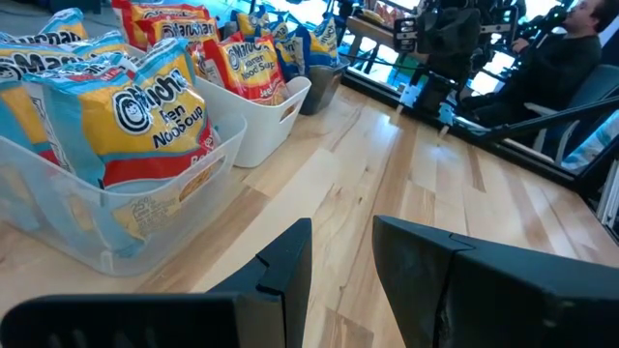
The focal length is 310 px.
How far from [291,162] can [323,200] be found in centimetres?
7.1

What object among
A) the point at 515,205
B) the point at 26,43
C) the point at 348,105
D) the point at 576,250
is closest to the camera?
the point at 26,43

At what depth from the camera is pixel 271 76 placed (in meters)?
0.373

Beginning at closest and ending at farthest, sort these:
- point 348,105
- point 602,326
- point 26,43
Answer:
point 602,326
point 26,43
point 348,105

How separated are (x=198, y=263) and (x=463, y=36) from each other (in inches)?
19.37

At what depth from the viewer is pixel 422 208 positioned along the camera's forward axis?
395 mm

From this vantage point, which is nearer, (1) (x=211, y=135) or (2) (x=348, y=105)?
(1) (x=211, y=135)

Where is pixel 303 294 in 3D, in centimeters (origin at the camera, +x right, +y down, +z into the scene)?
(-0.2, 3.0, 7.9)

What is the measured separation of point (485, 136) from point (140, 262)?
70.1 cm

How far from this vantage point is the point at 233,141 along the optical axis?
23.9 centimetres

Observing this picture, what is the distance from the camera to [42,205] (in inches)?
7.31

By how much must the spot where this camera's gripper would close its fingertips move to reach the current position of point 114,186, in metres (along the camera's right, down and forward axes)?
(-0.119, -0.014, 0.060)

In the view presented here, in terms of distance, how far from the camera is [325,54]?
48.0 cm

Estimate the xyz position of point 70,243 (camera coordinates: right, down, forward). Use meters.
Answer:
(-0.157, 0.043, 0.201)

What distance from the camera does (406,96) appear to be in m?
0.705

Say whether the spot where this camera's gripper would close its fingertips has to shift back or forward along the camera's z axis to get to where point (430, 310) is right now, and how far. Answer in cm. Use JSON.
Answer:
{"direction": "back", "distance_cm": 4.4}

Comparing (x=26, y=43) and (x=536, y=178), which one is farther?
(x=536, y=178)

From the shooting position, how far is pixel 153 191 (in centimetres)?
17.7

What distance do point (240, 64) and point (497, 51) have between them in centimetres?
41.9

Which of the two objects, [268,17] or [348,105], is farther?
[348,105]

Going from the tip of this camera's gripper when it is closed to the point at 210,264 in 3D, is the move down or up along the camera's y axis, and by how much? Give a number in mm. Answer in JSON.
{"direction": "down", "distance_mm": 45}

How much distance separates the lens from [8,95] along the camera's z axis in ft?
0.558

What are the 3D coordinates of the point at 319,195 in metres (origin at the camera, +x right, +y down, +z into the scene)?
(0.008, 0.021, 0.346)

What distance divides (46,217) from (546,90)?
2622 millimetres

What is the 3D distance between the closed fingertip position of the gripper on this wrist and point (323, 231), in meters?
0.193

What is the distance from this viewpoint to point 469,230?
0.389 m

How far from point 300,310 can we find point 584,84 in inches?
107.93
